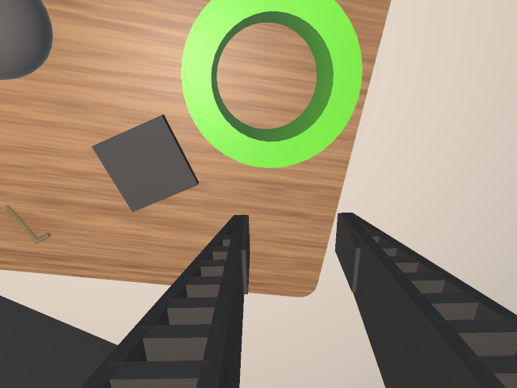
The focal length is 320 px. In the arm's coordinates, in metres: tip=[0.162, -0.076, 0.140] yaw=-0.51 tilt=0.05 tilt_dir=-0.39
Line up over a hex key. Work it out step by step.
Hex key: at (26, 227)
Where the gripper would land: (267, 151)
Error right in the picture ≈ -0.205 m
Error up in the picture ≈ -0.071 m
Picture right, in the arm's axes = (cos(yaw), sin(yaw)) = (cos(-0.51), sin(-0.51)) = (0.873, -0.488)
Picture up, in the arm's axes = (-sin(yaw), cos(yaw)) = (0.488, 0.873)
Move = error right · picture right + error up · picture up = -0.205 · (0.873, -0.488) + (-0.071) · (0.488, 0.873) = (-0.214, 0.038) m
Goal = tip + move = (0.162, -0.076) + (-0.214, 0.038) = (-0.052, -0.038) m
Distance to move = √((-0.214)² + 0.038²) = 0.217 m
Lined up to begin with (within 0.02 m)? 0.217 ≥ 0.02, so no
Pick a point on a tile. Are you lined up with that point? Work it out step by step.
Tile: at (146, 163)
Where the gripper would land: (267, 151)
Error right in the picture ≈ -0.094 m
Error up in the picture ≈ -0.017 m
Picture right, in the arm's axes = (cos(yaw), sin(yaw)) = (cos(-0.51), sin(-0.51)) = (0.873, -0.488)
Picture up, in the arm's axes = (-sin(yaw), cos(yaw)) = (0.488, 0.873)
Move = error right · picture right + error up · picture up = -0.094 · (0.873, -0.488) + (-0.017) · (0.488, 0.873) = (-0.090, 0.031) m
Goal = tip + move = (0.162, -0.076) + (-0.090, 0.031) = (0.072, -0.045) m
Distance to move = √((-0.090)² + 0.031²) = 0.095 m
Lined up (within 0.02 m)? 0.095 ≥ 0.02, so no
